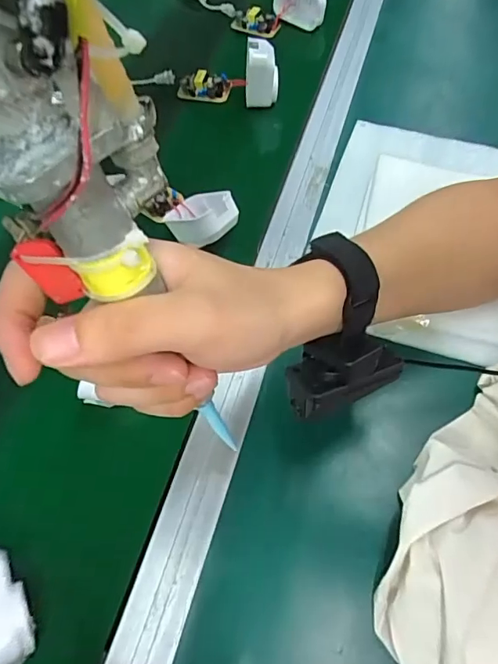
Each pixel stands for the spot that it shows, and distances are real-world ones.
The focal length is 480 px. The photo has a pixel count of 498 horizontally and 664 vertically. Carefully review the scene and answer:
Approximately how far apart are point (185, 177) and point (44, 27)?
2.130 feet

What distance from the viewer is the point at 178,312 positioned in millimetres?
184

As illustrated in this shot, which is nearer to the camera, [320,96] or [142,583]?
[142,583]

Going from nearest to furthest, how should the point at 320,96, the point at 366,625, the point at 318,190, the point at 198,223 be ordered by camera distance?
the point at 366,625 → the point at 198,223 → the point at 318,190 → the point at 320,96

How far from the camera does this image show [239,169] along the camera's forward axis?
70.9 cm

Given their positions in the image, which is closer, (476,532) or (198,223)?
(476,532)

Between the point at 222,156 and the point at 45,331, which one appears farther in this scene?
the point at 222,156

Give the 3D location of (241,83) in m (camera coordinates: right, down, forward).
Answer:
(-0.009, -0.296, 0.545)

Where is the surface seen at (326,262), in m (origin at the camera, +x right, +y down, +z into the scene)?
(0.042, -0.038, 0.250)

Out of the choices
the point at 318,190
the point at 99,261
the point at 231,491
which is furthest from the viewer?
the point at 318,190

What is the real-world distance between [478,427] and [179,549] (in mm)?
227

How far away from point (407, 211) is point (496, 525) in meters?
0.200

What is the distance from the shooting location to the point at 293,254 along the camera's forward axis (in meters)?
0.441

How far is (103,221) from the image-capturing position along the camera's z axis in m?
0.163

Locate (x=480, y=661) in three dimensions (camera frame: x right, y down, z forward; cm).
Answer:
(12.1, 16.9, 26.2)

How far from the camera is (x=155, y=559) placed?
1.155 ft

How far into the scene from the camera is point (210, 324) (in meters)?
0.188

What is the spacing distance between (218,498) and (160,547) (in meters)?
0.048

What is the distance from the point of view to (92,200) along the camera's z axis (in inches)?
6.14

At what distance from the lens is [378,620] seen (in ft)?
1.023

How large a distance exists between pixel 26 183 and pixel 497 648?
309mm

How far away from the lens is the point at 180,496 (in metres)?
0.368

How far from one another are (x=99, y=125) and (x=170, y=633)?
0.308 m
